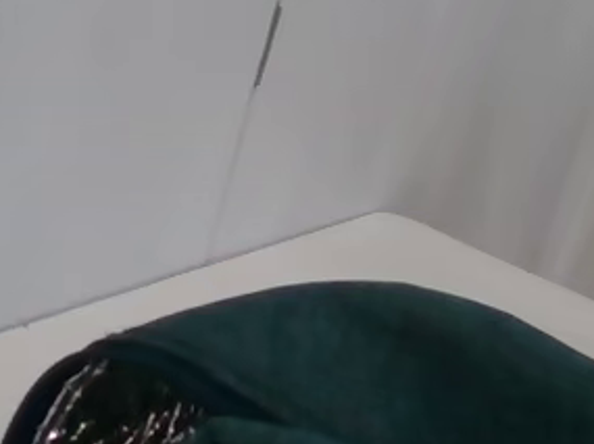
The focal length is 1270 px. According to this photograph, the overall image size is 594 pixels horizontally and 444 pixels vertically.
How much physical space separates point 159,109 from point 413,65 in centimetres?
24.1

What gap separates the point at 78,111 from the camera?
49.6cm

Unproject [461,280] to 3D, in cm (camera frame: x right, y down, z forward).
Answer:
(9.9, 3.5, 76.1)

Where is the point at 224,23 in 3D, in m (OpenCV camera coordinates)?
(-0.032, -0.086, 0.555)

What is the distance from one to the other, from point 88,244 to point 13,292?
4.1 centimetres

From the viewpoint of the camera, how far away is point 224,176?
0.611m

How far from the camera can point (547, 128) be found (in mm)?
1014

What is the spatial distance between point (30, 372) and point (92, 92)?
11.0cm

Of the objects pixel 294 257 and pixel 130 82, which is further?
pixel 294 257

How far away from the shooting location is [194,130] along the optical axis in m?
0.570

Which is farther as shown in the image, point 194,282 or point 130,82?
point 194,282

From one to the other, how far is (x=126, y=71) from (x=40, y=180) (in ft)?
0.181

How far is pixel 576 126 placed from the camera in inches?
42.78

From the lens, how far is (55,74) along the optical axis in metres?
0.475

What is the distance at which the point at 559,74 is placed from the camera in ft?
3.221

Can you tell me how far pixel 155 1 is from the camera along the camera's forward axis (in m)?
0.507

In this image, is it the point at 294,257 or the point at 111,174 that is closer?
the point at 111,174

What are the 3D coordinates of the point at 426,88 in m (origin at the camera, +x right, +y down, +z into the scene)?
(0.079, -0.082, 0.771)

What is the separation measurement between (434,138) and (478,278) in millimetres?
99

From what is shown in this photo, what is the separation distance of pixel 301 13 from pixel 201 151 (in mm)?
85

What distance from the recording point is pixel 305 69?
0.632 metres
